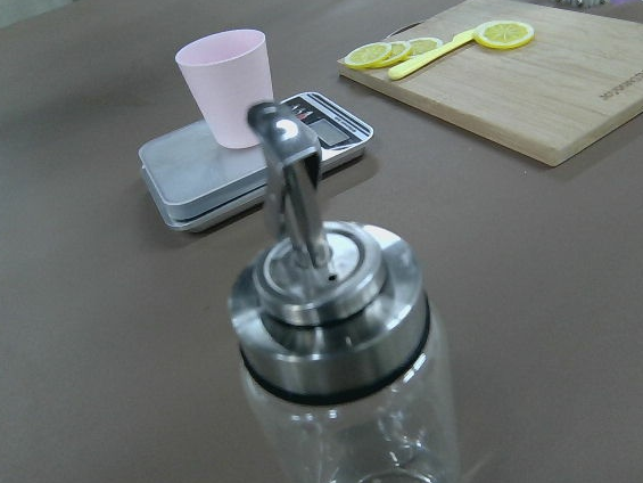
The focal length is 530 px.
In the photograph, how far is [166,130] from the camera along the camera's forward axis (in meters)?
0.644

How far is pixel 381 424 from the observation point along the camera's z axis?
132mm

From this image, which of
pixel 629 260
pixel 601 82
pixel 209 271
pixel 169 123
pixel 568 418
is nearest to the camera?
pixel 568 418

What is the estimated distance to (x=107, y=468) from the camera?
30.1 centimetres

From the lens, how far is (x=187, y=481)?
0.283 meters

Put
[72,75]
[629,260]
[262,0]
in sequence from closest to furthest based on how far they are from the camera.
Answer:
[629,260]
[72,75]
[262,0]

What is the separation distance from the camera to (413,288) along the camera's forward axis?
5.05 inches

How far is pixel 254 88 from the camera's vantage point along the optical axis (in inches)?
17.19

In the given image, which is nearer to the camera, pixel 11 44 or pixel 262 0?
pixel 262 0

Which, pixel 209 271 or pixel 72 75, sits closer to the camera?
pixel 209 271

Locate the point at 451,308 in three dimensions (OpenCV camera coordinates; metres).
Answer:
(0.083, 0.042, 0.332)

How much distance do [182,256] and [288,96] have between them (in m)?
0.284

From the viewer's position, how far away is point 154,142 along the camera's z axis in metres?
0.529

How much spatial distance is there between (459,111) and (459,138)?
0.028 m

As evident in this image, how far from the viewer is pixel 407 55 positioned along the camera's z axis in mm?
593

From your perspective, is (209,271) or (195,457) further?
(209,271)

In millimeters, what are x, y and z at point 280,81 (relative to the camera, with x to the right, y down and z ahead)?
(-53, -206, 682)

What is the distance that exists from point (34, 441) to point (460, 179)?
1.170 feet

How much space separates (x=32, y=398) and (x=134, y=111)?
1.506 ft

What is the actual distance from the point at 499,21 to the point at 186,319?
1.659 feet

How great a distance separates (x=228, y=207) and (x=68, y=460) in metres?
0.219

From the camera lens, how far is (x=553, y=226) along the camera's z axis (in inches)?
14.42

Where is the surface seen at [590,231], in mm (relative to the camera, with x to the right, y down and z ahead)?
(184, -7, 354)
